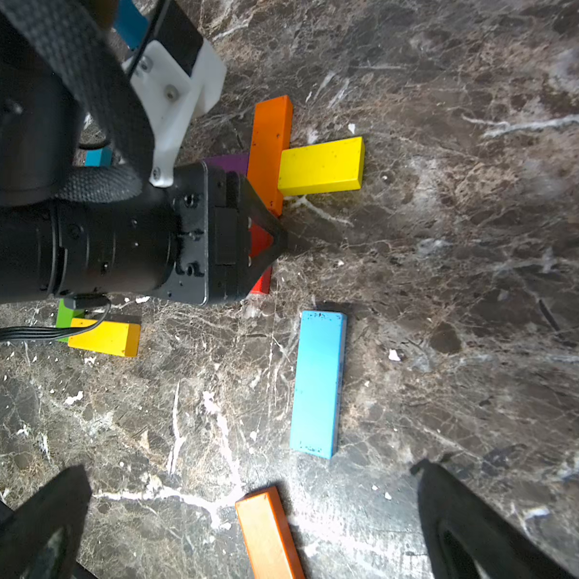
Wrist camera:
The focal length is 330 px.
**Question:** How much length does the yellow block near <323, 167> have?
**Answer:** I'd guess 6.1 cm.

